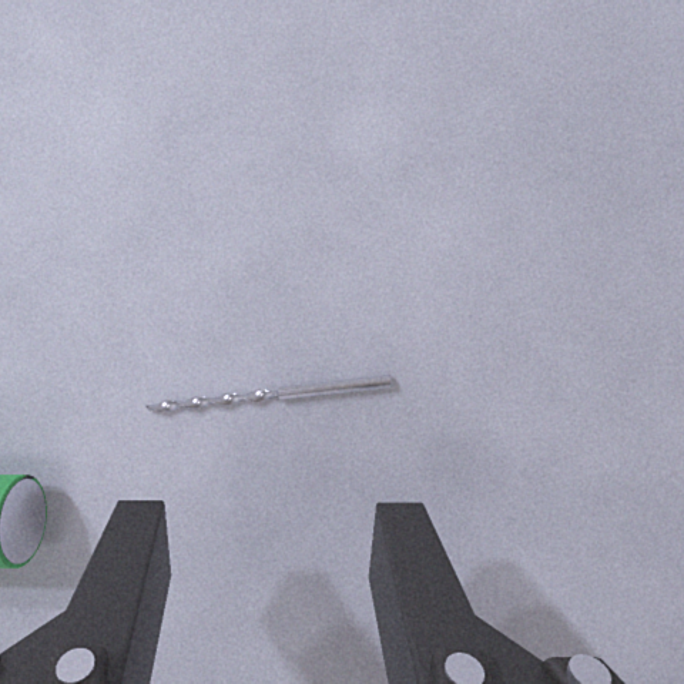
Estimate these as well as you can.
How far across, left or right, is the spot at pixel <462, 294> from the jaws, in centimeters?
right by 4.3 cm
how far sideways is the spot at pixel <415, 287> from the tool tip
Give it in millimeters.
right by 33 mm
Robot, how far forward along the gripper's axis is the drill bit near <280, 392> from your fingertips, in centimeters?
roughly 3.6 cm
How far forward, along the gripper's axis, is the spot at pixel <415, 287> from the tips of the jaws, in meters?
roughly 0.045 m
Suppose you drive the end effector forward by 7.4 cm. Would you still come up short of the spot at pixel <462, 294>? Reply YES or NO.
NO
